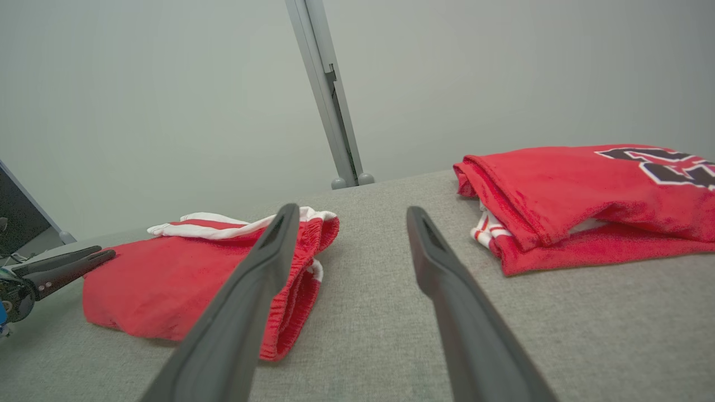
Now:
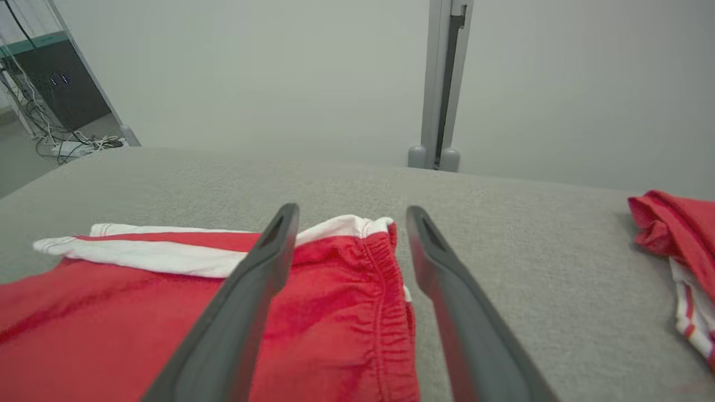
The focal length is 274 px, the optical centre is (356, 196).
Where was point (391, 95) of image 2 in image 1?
[301, 143]
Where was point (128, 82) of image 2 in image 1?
[61, 190]
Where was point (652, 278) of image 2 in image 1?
[467, 213]
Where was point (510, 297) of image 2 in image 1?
[365, 254]
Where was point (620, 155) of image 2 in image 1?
[491, 142]
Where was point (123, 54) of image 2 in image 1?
[52, 165]
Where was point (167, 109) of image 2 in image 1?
[103, 205]
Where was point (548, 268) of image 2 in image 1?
[395, 228]
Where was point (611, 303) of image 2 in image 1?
hidden
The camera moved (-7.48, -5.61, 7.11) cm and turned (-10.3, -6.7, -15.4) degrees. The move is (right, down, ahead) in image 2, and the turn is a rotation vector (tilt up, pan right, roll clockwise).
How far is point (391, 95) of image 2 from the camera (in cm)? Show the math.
Match in image 1: (301, 143)
Lens distortion: small
Corrected for the turn = (301, 143) rotated by (10.3, 6.7, 15.4) degrees = (355, 82)
Shift in x = 355 - 391 = -36 px
Pixels from centre = 355 - 356 = -1 px
Depth = (focal length × move right - pixels from centre × move ahead) / shift = (274 × (-7.48) - (-1) × 7.11) / (-36) = (-2049.52 - (-7.11)) / (-36) = -2042.41 / (-36) = 56.7 cm
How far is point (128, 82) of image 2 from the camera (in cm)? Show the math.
Match in image 1: (61, 190)
Lens distortion: too large to triangulate
Depth ≈ 78.2 cm
